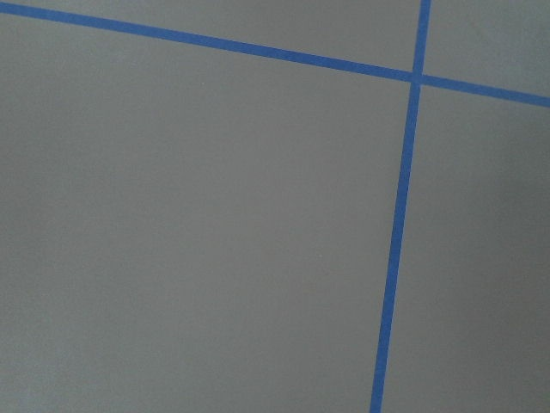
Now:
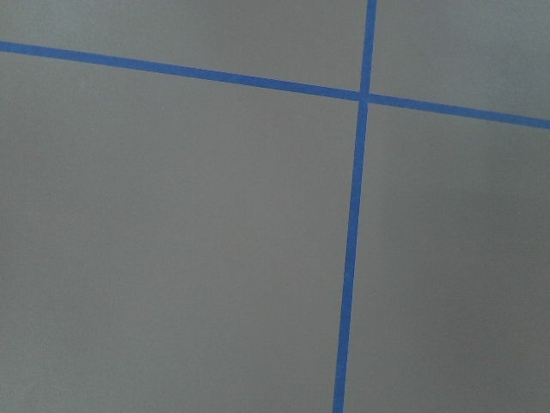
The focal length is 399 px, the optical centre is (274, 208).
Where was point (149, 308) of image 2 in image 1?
[183, 293]
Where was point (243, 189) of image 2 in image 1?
[284, 173]
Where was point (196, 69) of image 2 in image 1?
[239, 42]
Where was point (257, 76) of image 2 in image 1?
[303, 52]
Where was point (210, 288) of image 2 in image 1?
[246, 275]
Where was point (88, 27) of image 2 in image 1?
out of view
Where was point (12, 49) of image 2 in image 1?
[48, 16]
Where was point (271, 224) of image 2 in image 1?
[313, 210]
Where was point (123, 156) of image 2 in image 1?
[160, 133]
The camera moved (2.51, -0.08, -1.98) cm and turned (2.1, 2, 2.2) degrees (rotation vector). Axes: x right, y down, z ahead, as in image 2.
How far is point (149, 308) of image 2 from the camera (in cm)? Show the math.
Same point in image 1: (183, 293)
Lens distortion: small
With the camera's turn undone = (183, 293) rotated by (-2.1, -2, -2.2) degrees = (171, 313)
Shift in x = 171 − 149 = 22 px
Pixels from centre = 171 − 274 = -103 px
Depth = (focal length × move right − pixels from centre × move ahead) ÷ shift = (399 × 2.51 − (-103) × (-1.98)) ÷ 22 = (1001.49 − 203.94) ÷ 22 = 797.55 ÷ 22 = 36.3 cm
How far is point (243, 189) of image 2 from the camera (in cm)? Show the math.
Same point in image 1: (284, 173)
Lens distortion: small
With the camera's turn undone = (284, 173) rotated by (-2.1, -2, -2.2) degrees = (269, 188)
Shift in x = 269 − 243 = 26 px
Pixels from centre = 269 − 274 = -5 px
Depth = (focal length × move right − pixels from centre × move ahead) ÷ shift = (399 × 2.51 − (-5) × (-1.98)) ÷ 26 = (1001.49 − 9.9) ÷ 26 = 991.59 ÷ 26 = 38.1 cm
